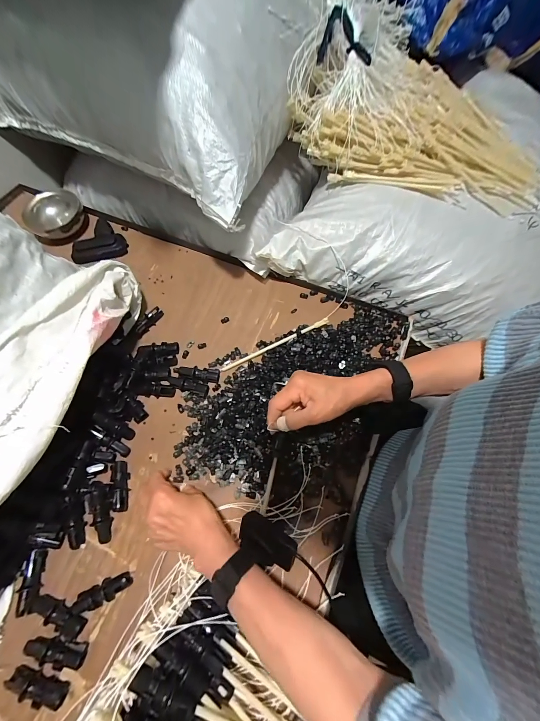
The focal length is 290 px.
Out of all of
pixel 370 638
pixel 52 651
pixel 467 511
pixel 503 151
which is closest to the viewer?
pixel 467 511

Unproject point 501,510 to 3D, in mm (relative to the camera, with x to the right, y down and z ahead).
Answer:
(147, 95, 187)

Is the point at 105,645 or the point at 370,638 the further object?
the point at 370,638

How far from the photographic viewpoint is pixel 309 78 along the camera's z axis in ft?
1.669

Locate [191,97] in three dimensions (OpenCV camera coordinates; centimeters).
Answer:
(-10.2, -33.9, 37.1)

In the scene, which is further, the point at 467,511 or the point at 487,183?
the point at 487,183

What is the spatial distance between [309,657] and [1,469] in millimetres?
340

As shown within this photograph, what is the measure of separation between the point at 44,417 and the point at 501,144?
0.890 m

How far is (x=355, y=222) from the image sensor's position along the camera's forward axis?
1.645 ft

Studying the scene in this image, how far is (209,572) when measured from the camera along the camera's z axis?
0.312 m

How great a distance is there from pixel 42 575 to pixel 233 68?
0.708 m

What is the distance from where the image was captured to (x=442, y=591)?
19.5 cm

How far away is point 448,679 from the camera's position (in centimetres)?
18.5

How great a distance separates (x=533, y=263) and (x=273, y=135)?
0.526 meters

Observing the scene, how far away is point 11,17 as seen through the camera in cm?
39.5

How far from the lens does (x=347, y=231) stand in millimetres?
505

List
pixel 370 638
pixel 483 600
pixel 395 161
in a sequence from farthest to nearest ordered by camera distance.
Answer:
pixel 395 161 > pixel 370 638 > pixel 483 600

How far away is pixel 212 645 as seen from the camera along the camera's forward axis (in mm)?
307

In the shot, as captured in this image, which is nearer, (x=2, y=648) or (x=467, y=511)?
(x=467, y=511)

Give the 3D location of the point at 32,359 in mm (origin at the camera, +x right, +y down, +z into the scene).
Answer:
(-284, -2, 342)

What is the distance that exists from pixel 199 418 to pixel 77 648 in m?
0.294

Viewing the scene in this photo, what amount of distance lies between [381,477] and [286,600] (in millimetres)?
190

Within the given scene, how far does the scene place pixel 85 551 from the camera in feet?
1.267
